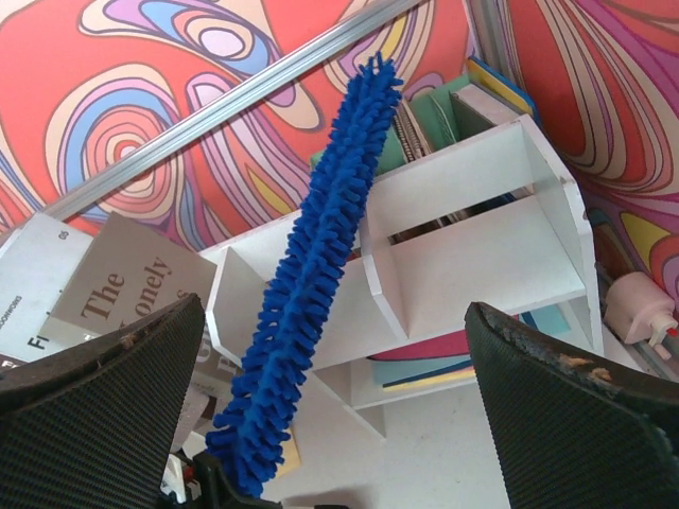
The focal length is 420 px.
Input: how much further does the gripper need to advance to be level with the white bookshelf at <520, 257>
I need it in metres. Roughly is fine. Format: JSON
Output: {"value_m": 0.21}
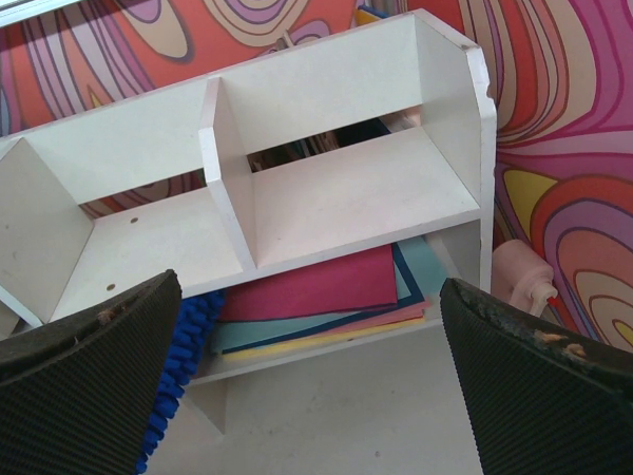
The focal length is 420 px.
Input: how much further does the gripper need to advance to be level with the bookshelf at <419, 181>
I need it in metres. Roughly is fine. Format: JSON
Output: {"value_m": 0.19}
